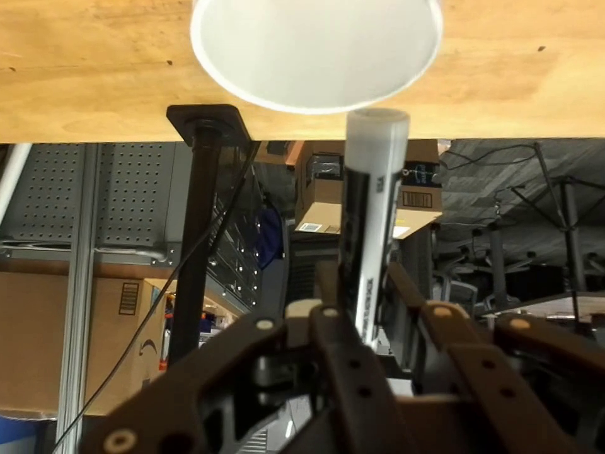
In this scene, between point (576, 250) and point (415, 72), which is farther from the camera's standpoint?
point (576, 250)

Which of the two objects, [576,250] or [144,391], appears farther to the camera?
[576,250]

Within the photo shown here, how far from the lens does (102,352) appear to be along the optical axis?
3.461ft

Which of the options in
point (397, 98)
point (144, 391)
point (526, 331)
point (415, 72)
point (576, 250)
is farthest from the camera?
point (576, 250)

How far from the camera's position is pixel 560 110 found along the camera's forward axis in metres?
0.453

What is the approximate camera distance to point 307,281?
2.313 metres

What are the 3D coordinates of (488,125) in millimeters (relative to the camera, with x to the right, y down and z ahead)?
(189, -104, 484)

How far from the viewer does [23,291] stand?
1.086 meters

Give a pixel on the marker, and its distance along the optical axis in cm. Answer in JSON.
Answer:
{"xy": [372, 164], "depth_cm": 13.0}

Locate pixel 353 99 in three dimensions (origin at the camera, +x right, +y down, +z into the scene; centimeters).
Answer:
(2.2, -5.6, 20.7)

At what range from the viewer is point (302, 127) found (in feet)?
1.664

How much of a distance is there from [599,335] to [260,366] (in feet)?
11.338

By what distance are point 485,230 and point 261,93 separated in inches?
156.45

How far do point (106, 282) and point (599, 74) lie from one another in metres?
1.044

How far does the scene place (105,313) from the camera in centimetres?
108.2

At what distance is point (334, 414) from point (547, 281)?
15.970 feet

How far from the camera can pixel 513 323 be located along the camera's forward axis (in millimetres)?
124

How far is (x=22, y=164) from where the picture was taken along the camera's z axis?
1109 mm

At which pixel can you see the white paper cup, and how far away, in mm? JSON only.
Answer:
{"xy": [316, 57], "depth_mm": 207}
